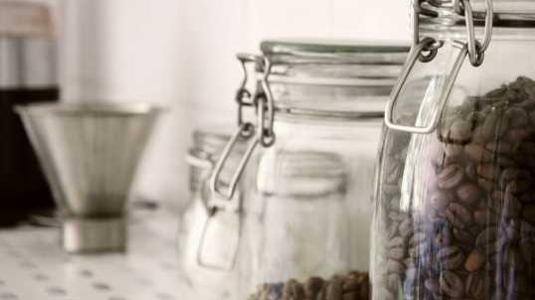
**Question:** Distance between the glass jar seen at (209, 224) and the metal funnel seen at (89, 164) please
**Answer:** roughly 0.172 meters

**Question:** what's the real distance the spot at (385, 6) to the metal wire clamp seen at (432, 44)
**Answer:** roughly 0.224 meters

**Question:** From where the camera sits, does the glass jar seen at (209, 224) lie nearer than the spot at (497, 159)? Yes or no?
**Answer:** no

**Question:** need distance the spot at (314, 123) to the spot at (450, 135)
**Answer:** roughly 0.147 meters

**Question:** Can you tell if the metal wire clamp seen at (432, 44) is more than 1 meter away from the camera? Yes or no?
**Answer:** no

